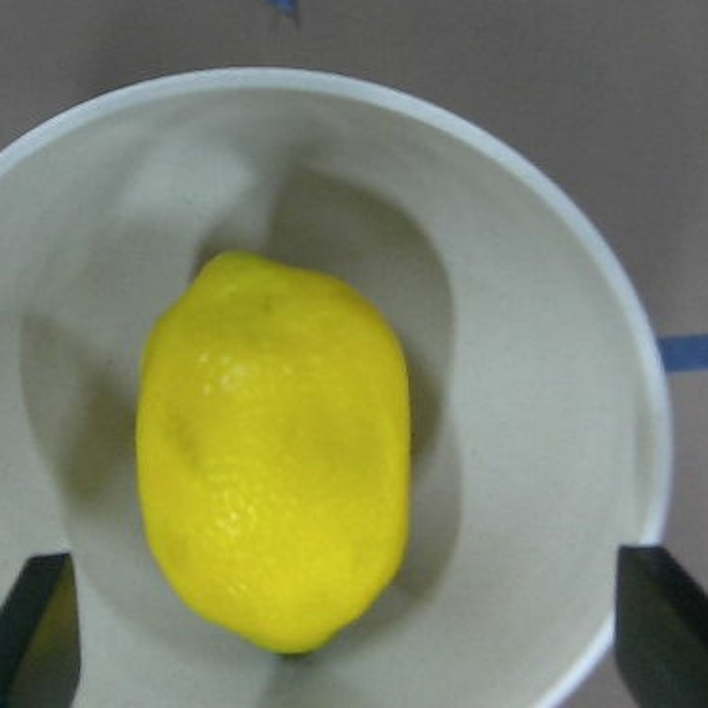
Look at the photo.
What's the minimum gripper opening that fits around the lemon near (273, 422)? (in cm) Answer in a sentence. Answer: A grasp on the lemon near (273, 422) requires a jaw opening of about 5.6 centimetres.
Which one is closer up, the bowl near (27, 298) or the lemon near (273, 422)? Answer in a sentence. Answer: Comparing how far the bowl near (27, 298) and the lemon near (273, 422) are from the camera, the nearer is the lemon.
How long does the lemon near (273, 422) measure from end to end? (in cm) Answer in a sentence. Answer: Measured end to end, the lemon near (273, 422) is approximately 8.4 centimetres.
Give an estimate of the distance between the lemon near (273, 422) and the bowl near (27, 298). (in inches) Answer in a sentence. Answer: distance from the lemon near (273, 422) to the bowl near (27, 298) is roughly 2.6 inches
